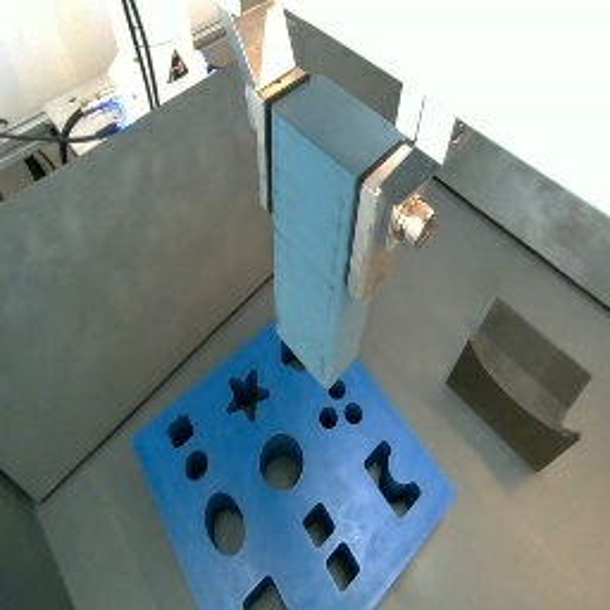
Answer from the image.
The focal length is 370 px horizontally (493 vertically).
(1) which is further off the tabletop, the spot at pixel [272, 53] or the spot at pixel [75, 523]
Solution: The spot at pixel [272, 53]
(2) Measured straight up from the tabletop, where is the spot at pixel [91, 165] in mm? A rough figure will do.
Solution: ~154 millimeters
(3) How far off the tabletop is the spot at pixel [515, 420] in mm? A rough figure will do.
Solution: ~37 millimeters
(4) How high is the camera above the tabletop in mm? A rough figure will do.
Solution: ~408 millimeters
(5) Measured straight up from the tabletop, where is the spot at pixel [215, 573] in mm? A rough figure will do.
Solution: ~49 millimeters
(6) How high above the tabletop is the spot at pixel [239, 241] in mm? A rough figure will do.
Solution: ~48 millimeters
